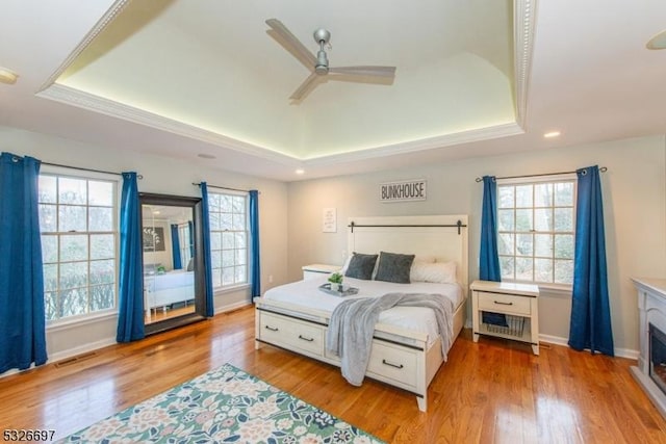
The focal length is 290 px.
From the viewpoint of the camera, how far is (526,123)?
8.93 ft

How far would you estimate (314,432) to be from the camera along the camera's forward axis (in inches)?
79.8

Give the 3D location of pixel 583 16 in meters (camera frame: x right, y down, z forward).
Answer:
(1.15, -0.95, 1.31)

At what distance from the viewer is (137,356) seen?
3.23 meters

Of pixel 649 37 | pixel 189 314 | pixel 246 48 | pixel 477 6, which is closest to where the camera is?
pixel 649 37

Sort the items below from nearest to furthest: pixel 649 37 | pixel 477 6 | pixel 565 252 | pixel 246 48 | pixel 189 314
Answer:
pixel 649 37 < pixel 477 6 < pixel 246 48 < pixel 565 252 < pixel 189 314

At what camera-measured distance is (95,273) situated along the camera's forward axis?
3.46 meters

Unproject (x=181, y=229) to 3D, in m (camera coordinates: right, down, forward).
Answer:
(-2.29, 0.11, 4.32)

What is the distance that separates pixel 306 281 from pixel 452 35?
3.24 m

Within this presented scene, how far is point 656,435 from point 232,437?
9.65 feet

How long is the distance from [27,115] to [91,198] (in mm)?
1111

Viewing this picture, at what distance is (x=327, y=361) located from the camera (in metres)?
2.83

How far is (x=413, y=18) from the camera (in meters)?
2.51

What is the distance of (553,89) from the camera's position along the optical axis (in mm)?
2057

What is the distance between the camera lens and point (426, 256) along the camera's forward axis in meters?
4.28

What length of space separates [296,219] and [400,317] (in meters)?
3.83

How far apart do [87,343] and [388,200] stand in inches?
175

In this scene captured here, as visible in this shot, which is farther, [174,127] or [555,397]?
[174,127]

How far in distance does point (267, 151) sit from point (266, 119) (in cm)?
44

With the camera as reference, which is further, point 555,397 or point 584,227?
point 584,227

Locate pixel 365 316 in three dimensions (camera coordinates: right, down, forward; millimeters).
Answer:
(294, 851, 2564)

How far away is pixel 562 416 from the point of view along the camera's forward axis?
2.18 m

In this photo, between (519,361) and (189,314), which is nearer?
(519,361)
